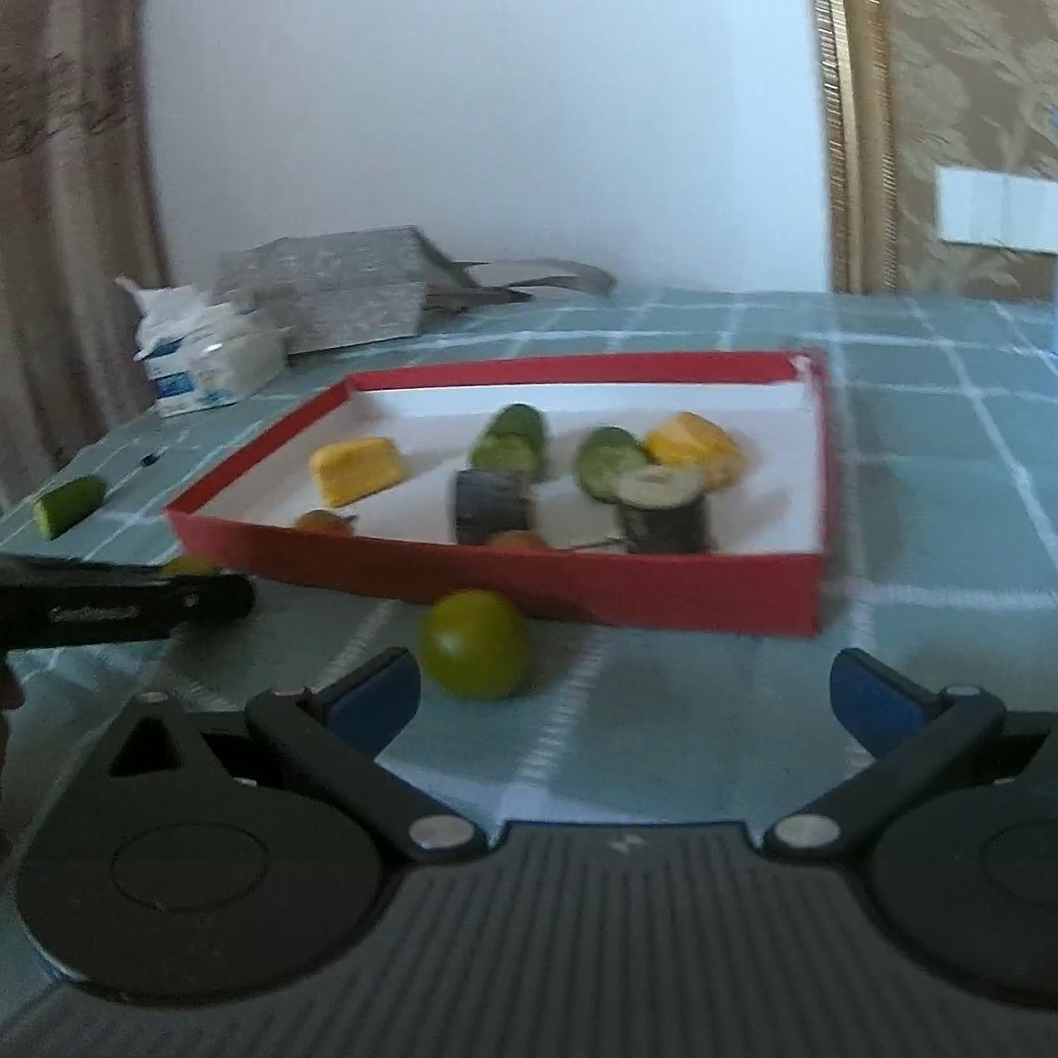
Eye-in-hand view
I'd like to know the distance between the yellow fruit at 682,440 and the green fruit at 473,636.
Answer:
approx. 13.6 centimetres
Ignore everything else; how wide is the green fruit at 473,636?
Answer:
approx. 3.4 centimetres
Can you tell me which is farther away, the green fruit at 473,636 or the yellow fruit at 682,440?
Answer:
the yellow fruit
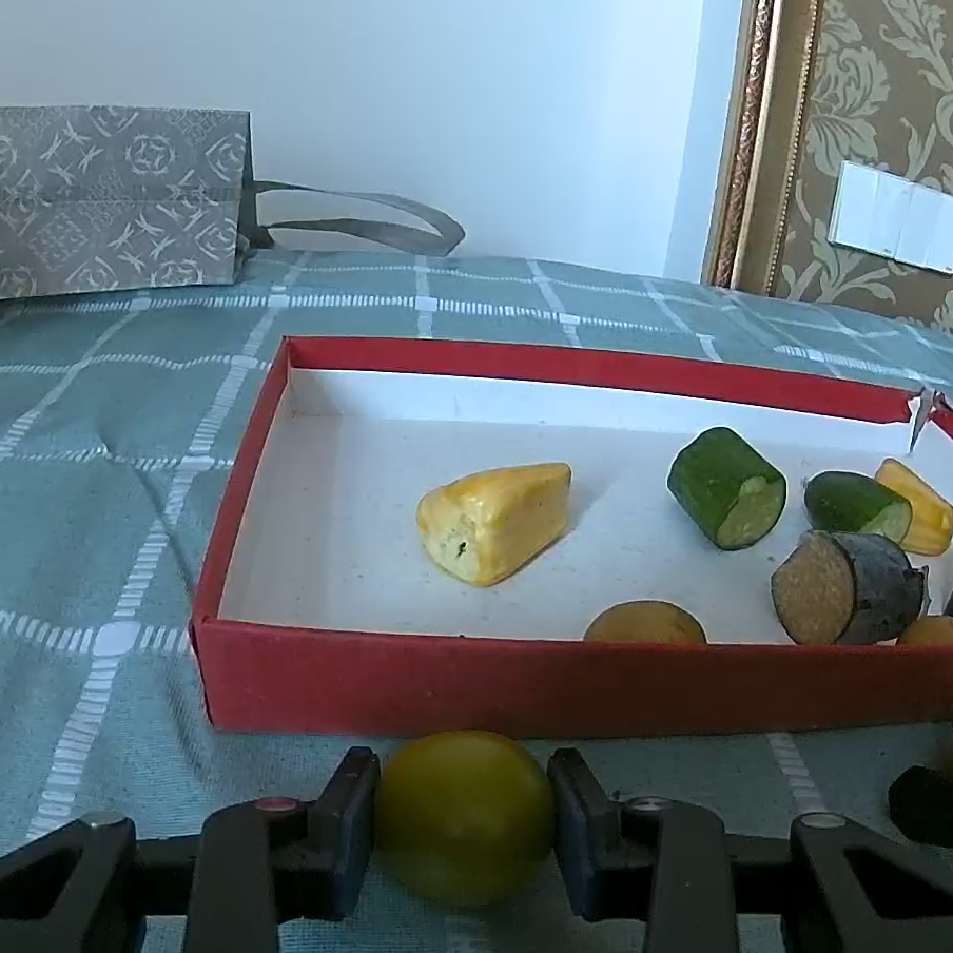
I'd like to know the distance between the yellow-green fruit at 461,801 and the yellow chunk at 484,526.
Answer:
approx. 10.8 centimetres
Ignore everything else; how wide is the yellow chunk at 484,526?
Answer:
approx. 3.1 centimetres
Can you tell me which is farther away, the yellow chunk at 484,526 or the yellow-green fruit at 461,801?
Answer:
the yellow chunk
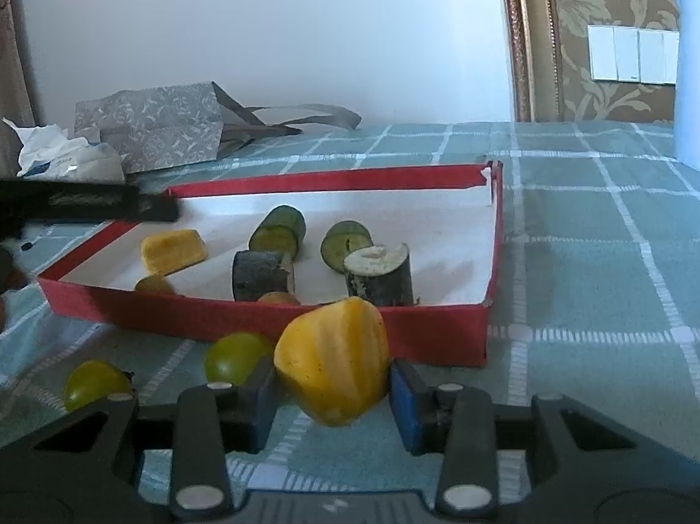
I'd like to know the distance between the green fruit at 94,380 and the red box at 451,332.
Answer:
approx. 16.1 centimetres
Ignore everything else; how wide is the yellow fruit at 332,352?
Answer:
approx. 3.2 centimetres
Can you tell me which is farther away, the red box or the yellow fruit at 332,352?
Answer:
the red box
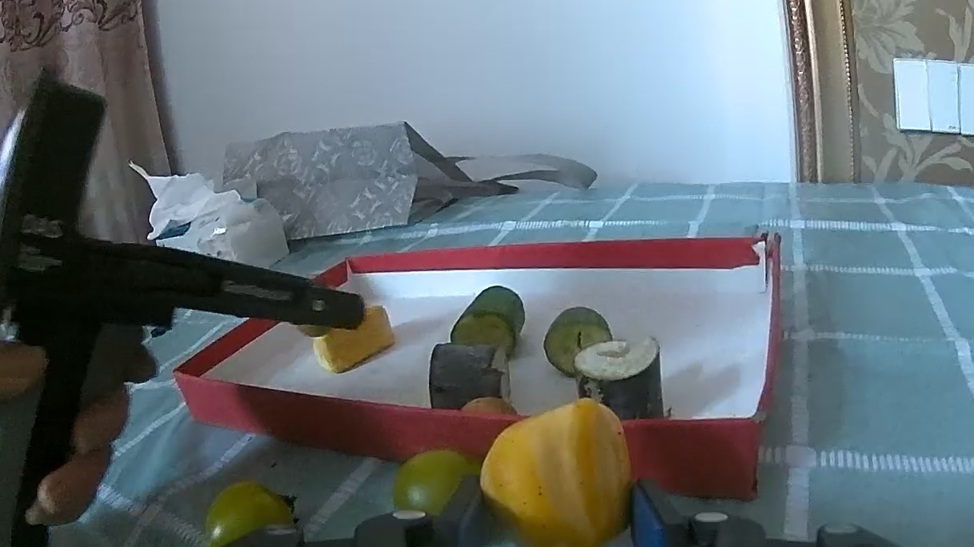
I'd like to know the distance between the yellow fruit at 556,478 and the green fruit at 245,507.
Answer:
approx. 12.7 centimetres
Can you tell me which is farther away, the yellow fruit at 556,478 or the red box?
Answer:
the red box
